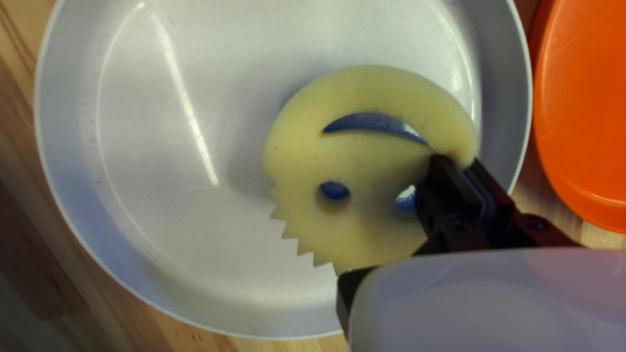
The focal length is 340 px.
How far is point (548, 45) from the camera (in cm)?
18.0
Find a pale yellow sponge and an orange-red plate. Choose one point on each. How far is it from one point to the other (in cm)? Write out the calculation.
Pale yellow sponge: pixel (355, 234), depth ≈ 16.6 cm
Orange-red plate: pixel (579, 28), depth ≈ 19.0 cm
Difference across the image ≈ 16.7 cm
Depth difference = 19.0 − 16.6 = 2.4 cm
Straight-line distance = √(difference across the image² + depth difference²) = √(16.7² + 2.4²) = 16.9 cm
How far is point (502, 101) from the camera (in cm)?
19.2
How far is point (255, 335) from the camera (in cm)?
22.8
